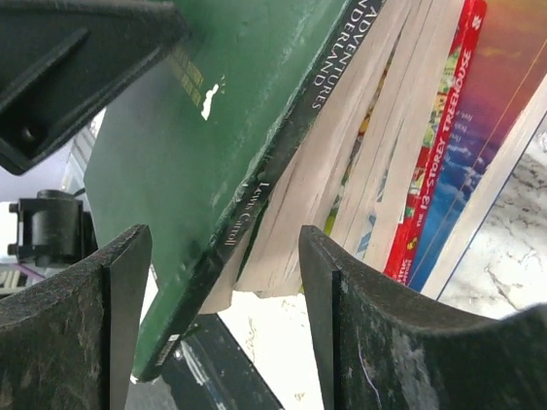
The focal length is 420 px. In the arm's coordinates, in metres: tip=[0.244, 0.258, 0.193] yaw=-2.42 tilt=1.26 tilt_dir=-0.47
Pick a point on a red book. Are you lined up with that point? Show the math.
Red book: at (466, 38)
Where the gripper would land if lowered straight down: (223, 231)
Error right in the image ≈ 0.041 m
Error up in the image ≈ 0.112 m
Image right, in the arm's axes = (cos(yaw), sin(yaw)) = (cos(-2.42), sin(-2.42)) = (-0.751, -0.661)
Image up, in the arm's axes = (-sin(yaw), cos(yaw)) = (0.661, -0.751)
Move = error right · image right + error up · image up = 0.041 · (-0.751, -0.661) + 0.112 · (0.661, -0.751) = (0.043, -0.111) m
New position = tip + move = (0.244, 0.258) + (0.043, -0.111) = (0.287, 0.147) m
Distance to move = √(0.043² + (-0.111)²) = 0.119 m
Lined up (within 0.02 m)? 0.119 ≥ 0.02, so no
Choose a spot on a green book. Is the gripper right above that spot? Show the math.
Green book: at (203, 130)
Where the gripper would land if lowered straight down: (223, 231)
Error right in the image ≈ -0.009 m
Error up in the image ≈ 0.040 m
Image right, in the arm's axes = (cos(yaw), sin(yaw)) = (cos(-2.42), sin(-2.42)) = (-0.751, -0.661)
Image up, in the arm's axes = (-sin(yaw), cos(yaw)) = (0.661, -0.751)
Move = error right · image right + error up · image up = -0.009 · (-0.751, -0.661) + 0.040 · (0.661, -0.751) = (0.033, -0.024) m
New position = tip + move = (0.244, 0.258) + (0.033, -0.024) = (0.277, 0.234) m
Distance to move = √(0.033² + (-0.024)²) = 0.041 m
Lined up (within 0.02 m)? 0.041 ≥ 0.02, so no
